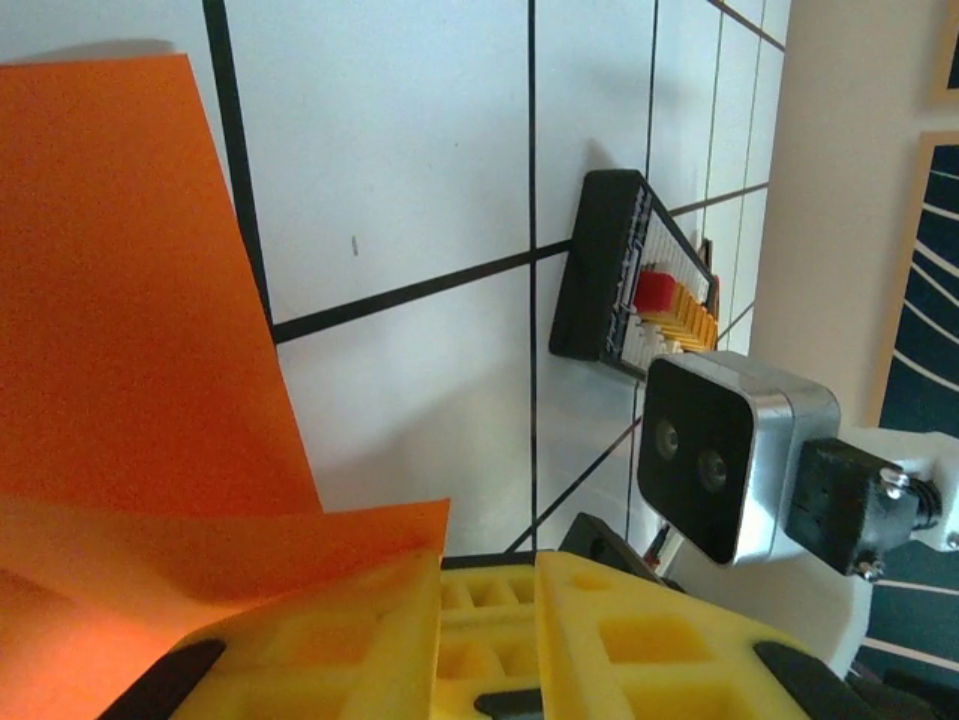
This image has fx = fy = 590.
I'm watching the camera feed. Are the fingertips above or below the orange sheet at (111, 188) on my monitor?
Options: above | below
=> below
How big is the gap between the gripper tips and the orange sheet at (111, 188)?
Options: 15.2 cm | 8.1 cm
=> 8.1 cm
